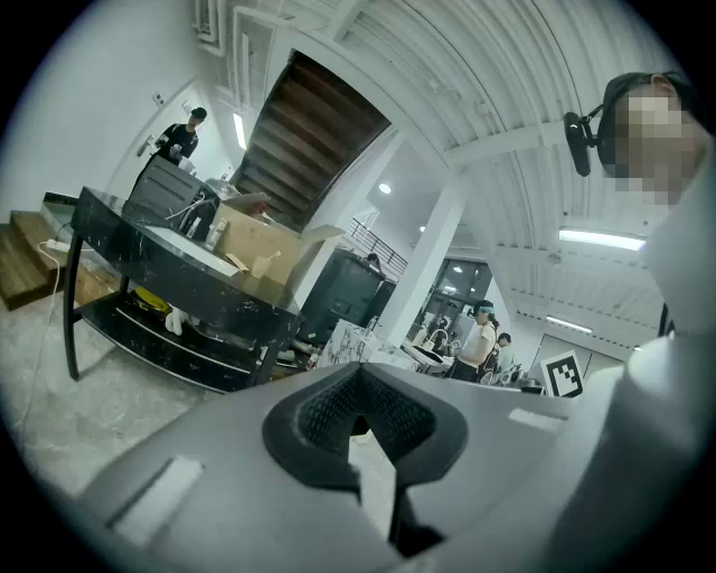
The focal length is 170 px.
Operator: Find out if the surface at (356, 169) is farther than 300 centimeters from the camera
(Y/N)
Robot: N.
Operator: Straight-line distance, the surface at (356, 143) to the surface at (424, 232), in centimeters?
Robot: ~128.1 centimeters.
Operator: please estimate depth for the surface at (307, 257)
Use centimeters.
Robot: ~142.4 centimeters.
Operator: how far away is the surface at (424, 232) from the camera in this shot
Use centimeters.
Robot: ~169.8 centimeters.
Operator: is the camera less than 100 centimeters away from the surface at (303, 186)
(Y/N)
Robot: N.
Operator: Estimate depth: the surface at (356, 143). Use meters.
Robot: ~1.608 meters.
